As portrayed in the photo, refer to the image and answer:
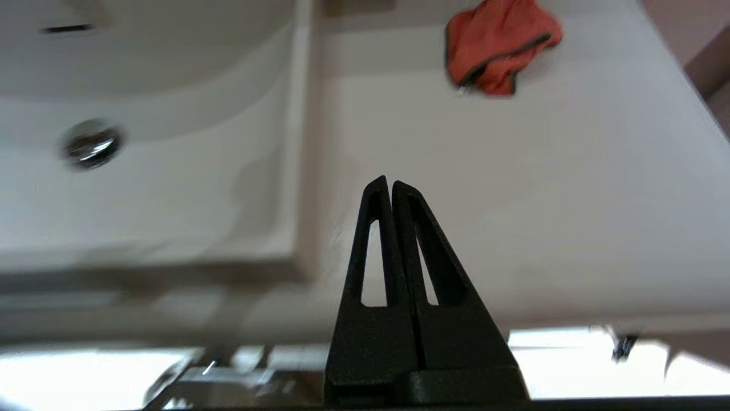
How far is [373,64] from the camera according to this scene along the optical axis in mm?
412

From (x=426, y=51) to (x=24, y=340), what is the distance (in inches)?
19.17

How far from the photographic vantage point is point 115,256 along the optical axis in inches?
10.36

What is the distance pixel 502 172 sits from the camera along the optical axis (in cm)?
33.5

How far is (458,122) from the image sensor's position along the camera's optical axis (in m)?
0.36

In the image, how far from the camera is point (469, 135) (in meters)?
0.36

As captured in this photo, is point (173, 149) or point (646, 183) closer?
point (646, 183)

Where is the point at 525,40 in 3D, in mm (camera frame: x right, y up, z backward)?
(153, 161, -353)

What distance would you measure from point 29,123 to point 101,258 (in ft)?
1.22

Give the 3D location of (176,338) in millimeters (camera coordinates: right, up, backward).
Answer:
(-162, -112, -311)

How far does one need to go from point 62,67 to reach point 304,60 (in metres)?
0.37

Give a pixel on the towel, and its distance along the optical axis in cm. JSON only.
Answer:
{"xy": [496, 42], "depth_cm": 35.5}

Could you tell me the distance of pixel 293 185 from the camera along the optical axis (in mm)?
278

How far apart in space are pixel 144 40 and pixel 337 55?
9.76 inches

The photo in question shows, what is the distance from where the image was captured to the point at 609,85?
372mm

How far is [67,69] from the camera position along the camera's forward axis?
476mm
